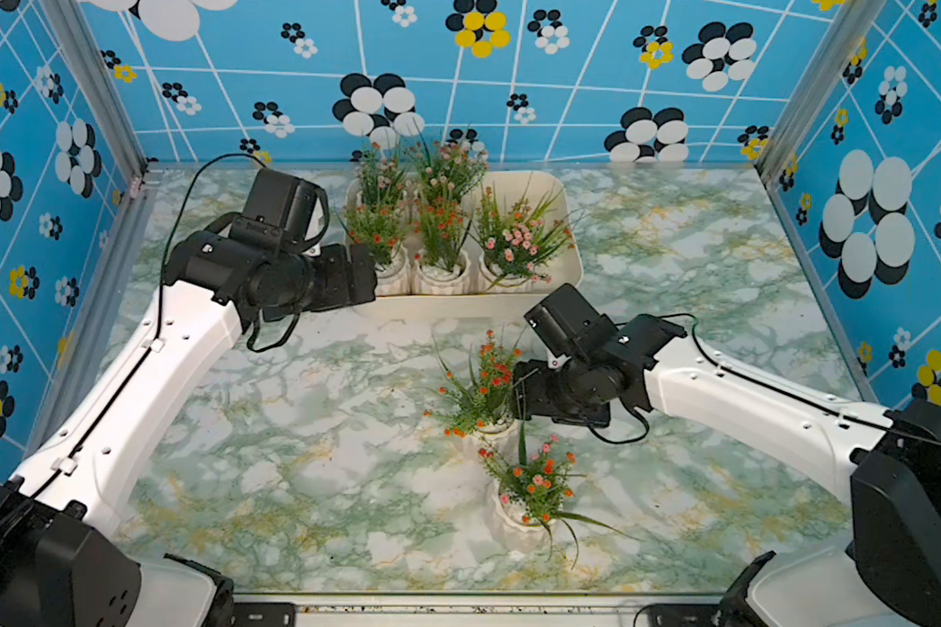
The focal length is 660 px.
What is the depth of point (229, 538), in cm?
82.6
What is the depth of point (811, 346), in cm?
98.9
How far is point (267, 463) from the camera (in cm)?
88.6
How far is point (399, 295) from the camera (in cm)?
100.1
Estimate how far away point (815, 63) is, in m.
1.075
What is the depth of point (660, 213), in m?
1.163
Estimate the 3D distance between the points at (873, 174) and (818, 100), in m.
0.171
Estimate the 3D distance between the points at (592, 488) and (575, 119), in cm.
62.9
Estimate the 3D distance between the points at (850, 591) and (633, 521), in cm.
33.4
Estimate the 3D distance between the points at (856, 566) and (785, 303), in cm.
64.7
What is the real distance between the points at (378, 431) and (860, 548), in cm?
58.5
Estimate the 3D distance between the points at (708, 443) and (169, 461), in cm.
72.9
